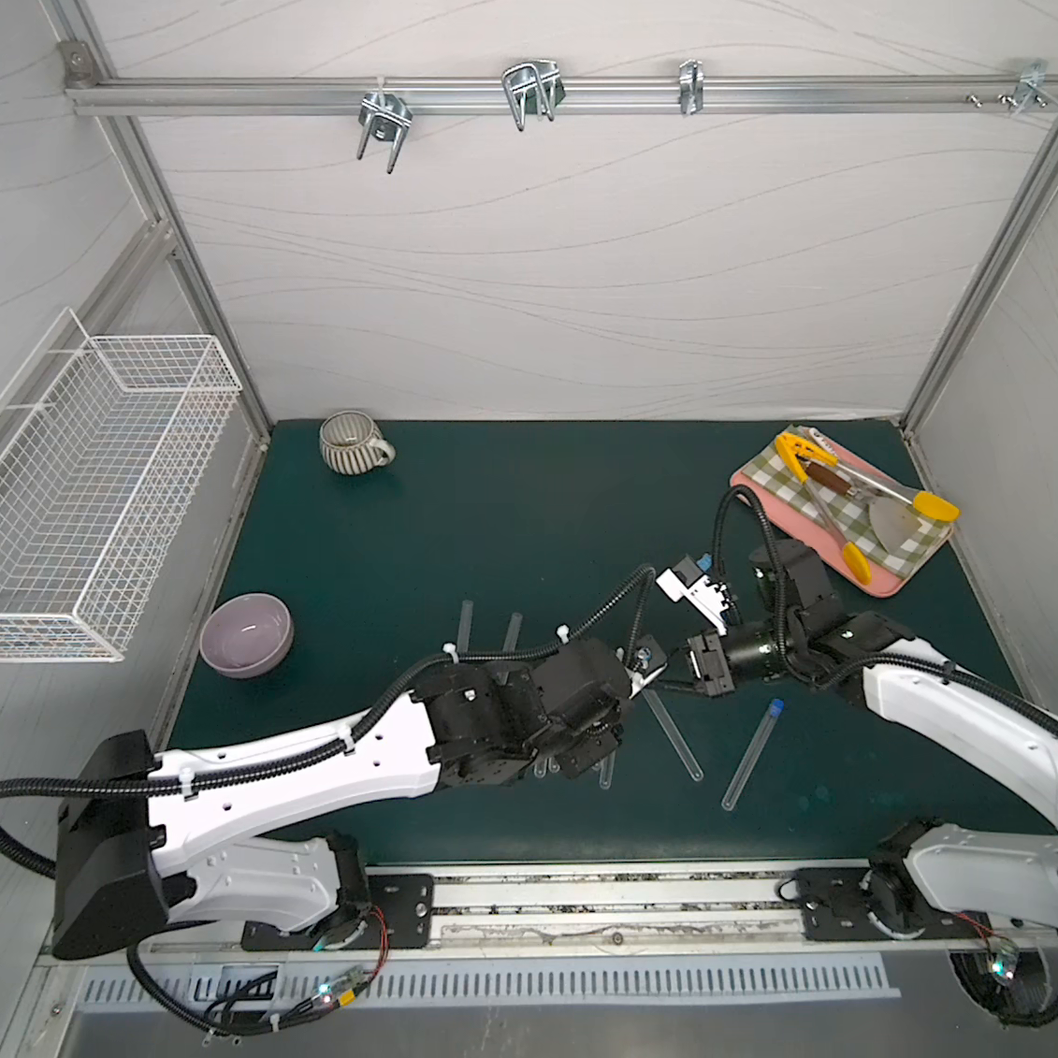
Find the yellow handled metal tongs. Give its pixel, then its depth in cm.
(801, 454), 116.4 cm
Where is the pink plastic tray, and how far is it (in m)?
(863, 461), 1.172 m
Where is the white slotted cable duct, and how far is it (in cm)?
(858, 975), 71.7 cm
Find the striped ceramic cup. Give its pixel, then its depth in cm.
(350, 439), 119.6 cm
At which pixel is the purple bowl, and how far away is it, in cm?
(250, 635), 93.8 cm
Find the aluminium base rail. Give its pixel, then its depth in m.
(477, 905), 0.761 m
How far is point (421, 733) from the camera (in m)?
0.492
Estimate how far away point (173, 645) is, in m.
0.983
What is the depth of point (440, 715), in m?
0.505
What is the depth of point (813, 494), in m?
1.106
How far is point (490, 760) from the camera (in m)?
0.499
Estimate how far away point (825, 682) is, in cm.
62.0
